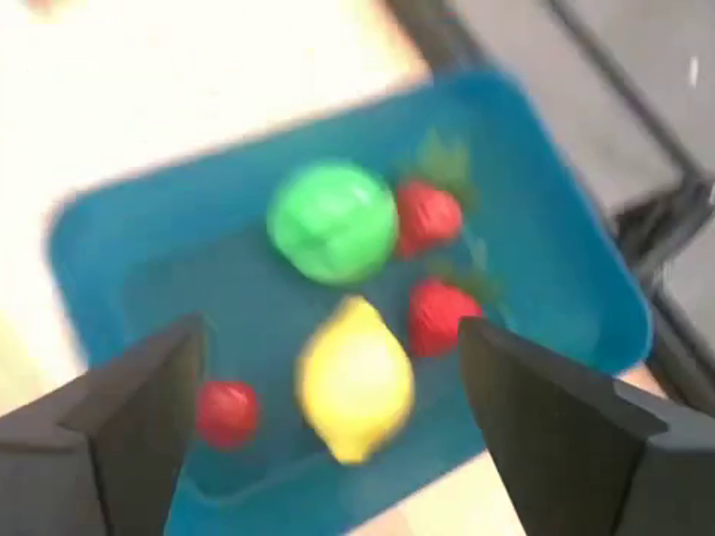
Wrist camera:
Q1. With the camera turned upside down around its lens axis, which side of the blue tupperware would the yellow lemon be on, right or left?
A1. left

Q2. Which way does the blue tupperware travel if it's shoved inward, toward the photo's middle, left or right?
A2. right

Q3. With y measured downward from the top of the image, whose center has the higher y number, the blue tupperware or the yellow lemon?
A3. the yellow lemon

